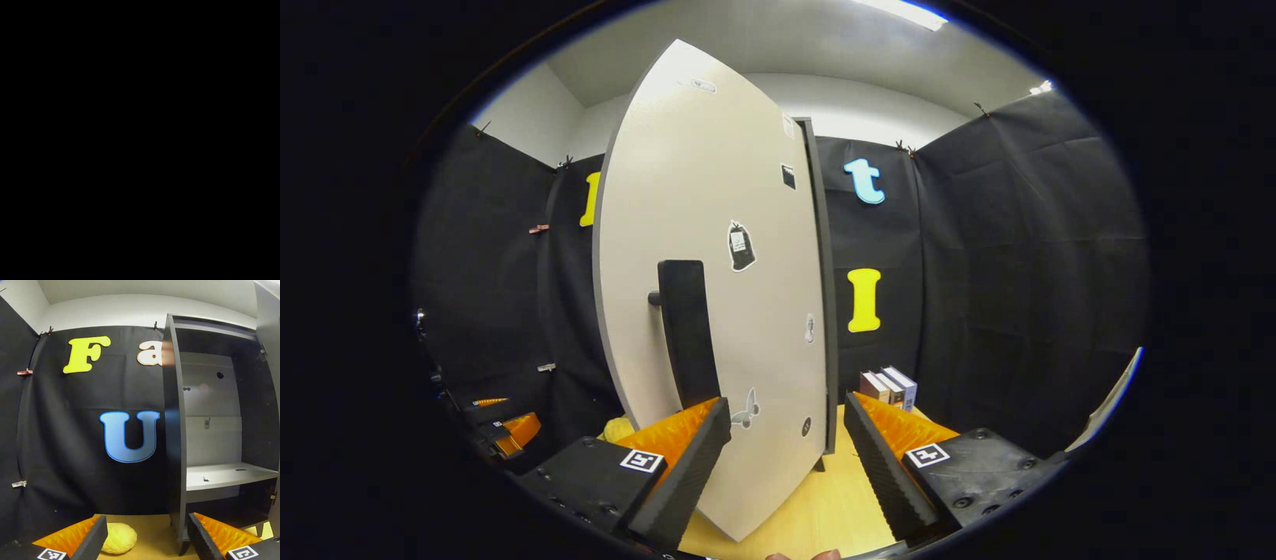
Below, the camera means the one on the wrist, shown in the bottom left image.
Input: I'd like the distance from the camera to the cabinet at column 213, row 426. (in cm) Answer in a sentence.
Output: From the viewpoint of this photo, the cabinet at column 213, row 426 is 69.4 cm away.
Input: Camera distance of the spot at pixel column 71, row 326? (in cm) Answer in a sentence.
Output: From the viewpoint of this photo, the spot at pixel column 71, row 326 is 99.1 cm away.
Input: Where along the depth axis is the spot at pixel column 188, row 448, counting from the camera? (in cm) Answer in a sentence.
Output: The distance between the lens and the spot at pixel column 188, row 448 is 68.6 cm.
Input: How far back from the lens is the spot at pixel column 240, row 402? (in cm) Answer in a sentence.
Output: The camera sees the spot at pixel column 240, row 402 at a depth of 70.6 cm.
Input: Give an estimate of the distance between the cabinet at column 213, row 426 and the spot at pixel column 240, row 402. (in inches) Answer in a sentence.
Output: A string stretched from the cabinet at column 213, row 426 to the spot at pixel column 240, row 402 would measure 8.4 in.
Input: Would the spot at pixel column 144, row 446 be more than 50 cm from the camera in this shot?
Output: yes
